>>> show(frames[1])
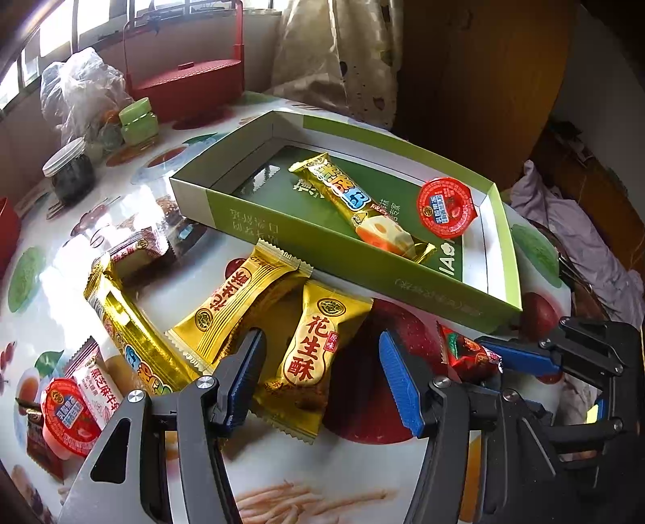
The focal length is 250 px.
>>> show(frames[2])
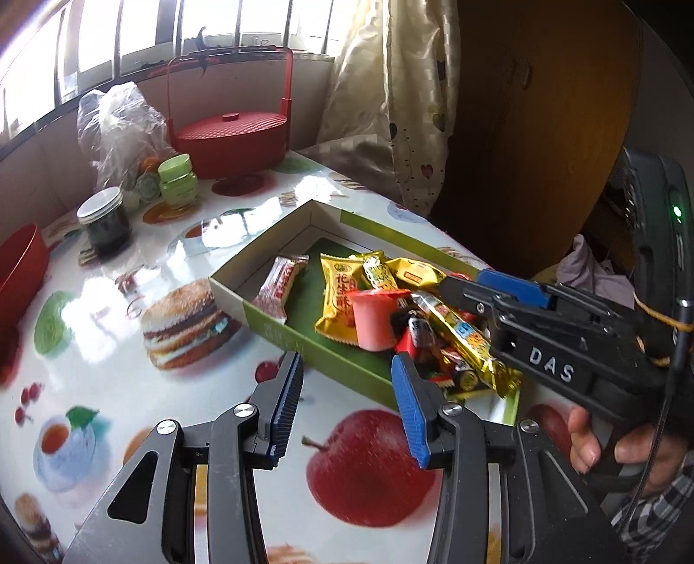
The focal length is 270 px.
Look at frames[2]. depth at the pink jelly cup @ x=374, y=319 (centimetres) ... 18
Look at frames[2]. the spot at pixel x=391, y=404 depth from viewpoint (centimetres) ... 17
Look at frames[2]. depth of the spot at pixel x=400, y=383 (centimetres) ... 10
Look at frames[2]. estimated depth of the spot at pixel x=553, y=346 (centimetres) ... 8
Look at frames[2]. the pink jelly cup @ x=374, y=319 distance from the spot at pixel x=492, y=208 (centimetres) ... 88
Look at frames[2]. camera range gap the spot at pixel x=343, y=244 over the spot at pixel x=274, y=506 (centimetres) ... 16
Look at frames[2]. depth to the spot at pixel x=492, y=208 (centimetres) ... 82
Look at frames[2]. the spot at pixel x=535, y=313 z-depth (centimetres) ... 10
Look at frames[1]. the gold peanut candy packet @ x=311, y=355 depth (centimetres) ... 10
